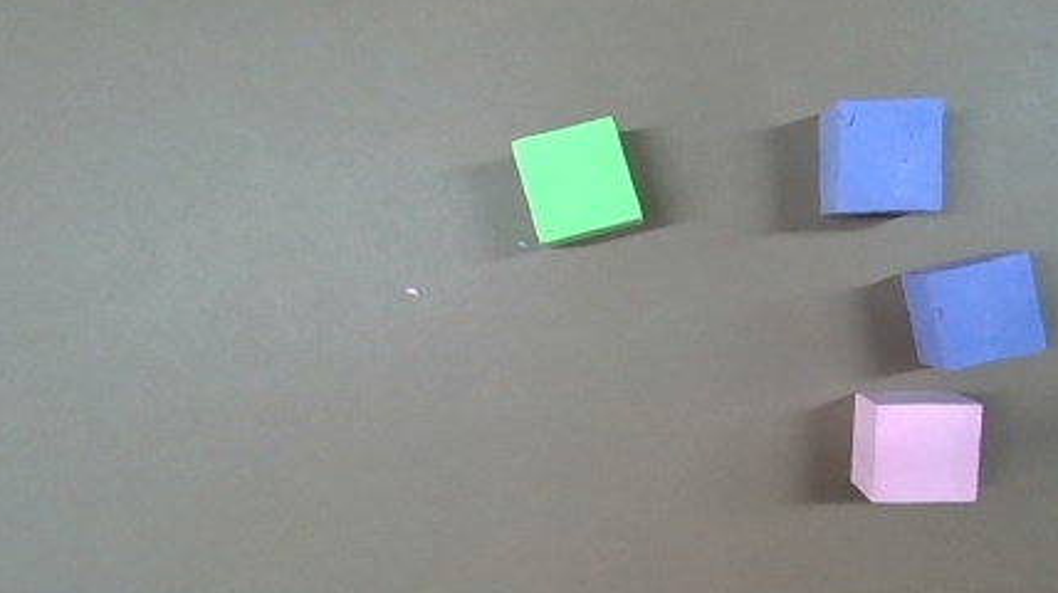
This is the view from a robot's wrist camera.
Q1. Measure the width of the purple block at pixel 881,144 from the image. Report lengths in centimeters. Digits only.
A1. 6.7

Q2. I'd like the distance from the camera to the pink cube at pixel 918,438. Report lengths in centimeters. Digits only.
A2. 56.1

